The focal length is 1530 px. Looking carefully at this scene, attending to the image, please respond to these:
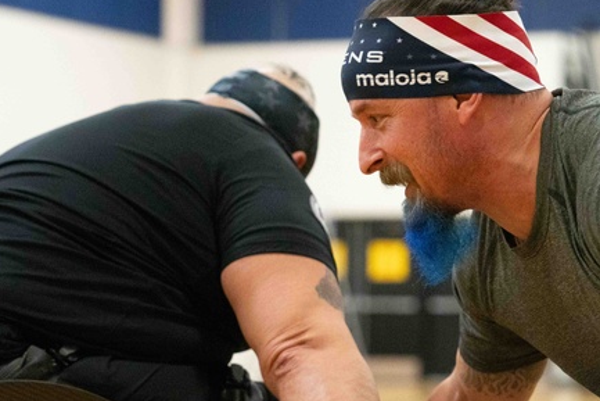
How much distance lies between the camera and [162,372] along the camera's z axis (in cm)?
204

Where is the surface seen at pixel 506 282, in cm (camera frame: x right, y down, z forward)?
(24, 9, 175)

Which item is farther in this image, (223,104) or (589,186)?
(223,104)

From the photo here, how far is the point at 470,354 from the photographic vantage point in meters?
1.96

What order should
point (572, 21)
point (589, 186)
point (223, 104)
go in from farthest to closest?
point (572, 21), point (223, 104), point (589, 186)

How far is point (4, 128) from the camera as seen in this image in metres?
12.4

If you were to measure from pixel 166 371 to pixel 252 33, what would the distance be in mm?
11971

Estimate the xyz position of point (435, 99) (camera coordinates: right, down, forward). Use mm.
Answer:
(149, -111, 1686)

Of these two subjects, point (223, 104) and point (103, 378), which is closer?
point (103, 378)

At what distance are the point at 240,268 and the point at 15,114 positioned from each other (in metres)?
10.7

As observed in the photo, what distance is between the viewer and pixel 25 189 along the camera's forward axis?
2115mm

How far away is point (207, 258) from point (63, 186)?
0.22 m

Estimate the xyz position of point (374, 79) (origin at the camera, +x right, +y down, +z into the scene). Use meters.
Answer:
(0.08, -0.13, 1.71)

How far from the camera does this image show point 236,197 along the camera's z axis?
2097 mm

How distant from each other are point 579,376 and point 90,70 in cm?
1163

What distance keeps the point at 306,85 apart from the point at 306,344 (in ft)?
2.11

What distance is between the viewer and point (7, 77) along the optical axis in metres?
12.4

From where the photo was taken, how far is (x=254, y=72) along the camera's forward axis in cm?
241

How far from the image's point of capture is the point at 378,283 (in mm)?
12610

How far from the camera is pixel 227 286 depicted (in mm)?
2045

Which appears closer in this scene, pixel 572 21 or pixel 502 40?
pixel 502 40

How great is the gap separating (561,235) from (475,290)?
21cm

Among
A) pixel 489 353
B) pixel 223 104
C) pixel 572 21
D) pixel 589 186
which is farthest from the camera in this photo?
pixel 572 21
